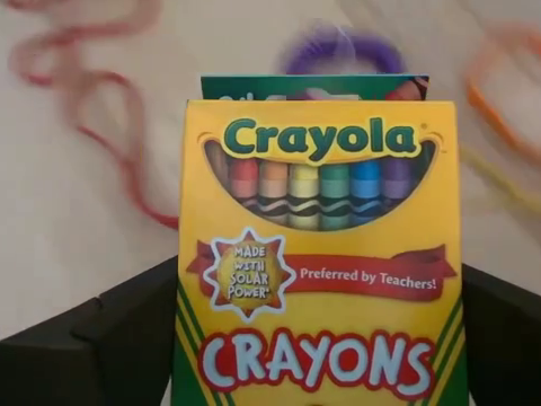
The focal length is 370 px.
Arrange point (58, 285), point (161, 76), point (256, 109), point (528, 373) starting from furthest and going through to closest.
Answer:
point (161, 76)
point (58, 285)
point (256, 109)
point (528, 373)

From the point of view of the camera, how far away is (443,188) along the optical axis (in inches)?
3.35

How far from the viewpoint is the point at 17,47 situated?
0.17m

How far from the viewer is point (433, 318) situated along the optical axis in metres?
0.08

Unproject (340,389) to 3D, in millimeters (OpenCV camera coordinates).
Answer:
(15, 41, 79)

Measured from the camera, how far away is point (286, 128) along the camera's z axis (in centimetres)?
9.0

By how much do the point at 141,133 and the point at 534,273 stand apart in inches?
6.52

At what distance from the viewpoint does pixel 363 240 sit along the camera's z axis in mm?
84

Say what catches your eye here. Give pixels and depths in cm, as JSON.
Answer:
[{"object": "crayon box", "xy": [320, 248], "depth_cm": 8.5}]

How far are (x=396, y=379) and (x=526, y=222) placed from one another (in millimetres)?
99

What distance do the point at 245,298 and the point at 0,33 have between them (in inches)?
7.10

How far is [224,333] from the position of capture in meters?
0.08

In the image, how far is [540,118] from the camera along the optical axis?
14.9 centimetres

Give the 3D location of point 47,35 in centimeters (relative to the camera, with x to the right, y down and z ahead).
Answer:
(-10.3, -7.7, 17.2)

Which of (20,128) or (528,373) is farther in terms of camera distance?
(20,128)

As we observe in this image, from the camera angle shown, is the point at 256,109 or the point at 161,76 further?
the point at 161,76

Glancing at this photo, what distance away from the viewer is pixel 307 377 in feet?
0.26

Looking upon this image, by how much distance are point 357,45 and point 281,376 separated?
0.14 meters
